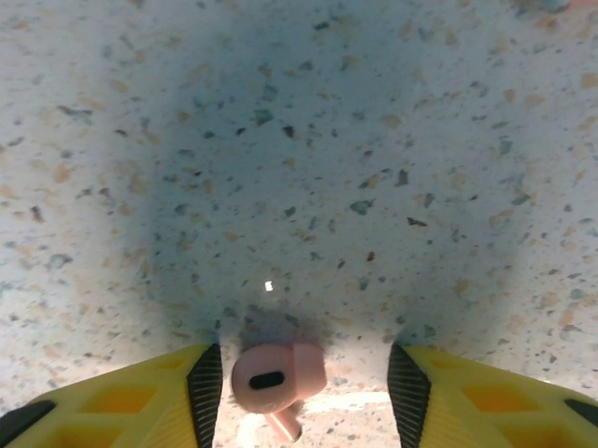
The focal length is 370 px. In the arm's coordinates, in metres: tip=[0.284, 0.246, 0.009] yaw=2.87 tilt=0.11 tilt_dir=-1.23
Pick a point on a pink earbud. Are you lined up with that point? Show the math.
Pink earbud: pixel (273, 375)
Spot straight below the gripper: (305, 363)
Error right in the image ≈ -0.007 m
Error up in the image ≈ 0.002 m
Image right, in the arm's axes = (cos(yaw), sin(yaw)) = (cos(2.87), sin(2.87)) = (-0.963, 0.268)
Image up, in the arm's axes = (-sin(yaw), cos(yaw)) = (-0.268, -0.963)
Move = error right × image right + error up × image up = -0.007 × (-0.963, 0.268) + 0.002 × (-0.268, -0.963) = (0.006, -0.004) m
Target = tip + move = (0.284, 0.246) + (0.006, -0.004) = (0.290, 0.242) m
Length of the move = √(0.006² + (-0.004)²) = 0.007 m
Lined up (within 0.02 m)? 0.007 < 0.02, so yes
